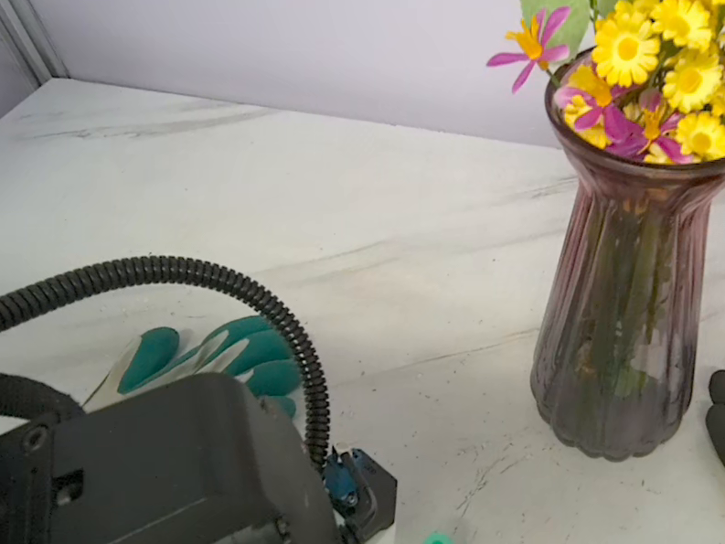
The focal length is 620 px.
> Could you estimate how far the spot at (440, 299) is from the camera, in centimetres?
48.5 cm
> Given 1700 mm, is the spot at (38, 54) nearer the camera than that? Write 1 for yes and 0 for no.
1
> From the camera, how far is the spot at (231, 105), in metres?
0.732 m
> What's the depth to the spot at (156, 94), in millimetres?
774 mm
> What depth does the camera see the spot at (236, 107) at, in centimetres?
73.0 cm
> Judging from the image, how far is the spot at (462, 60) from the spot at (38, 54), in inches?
21.0 in
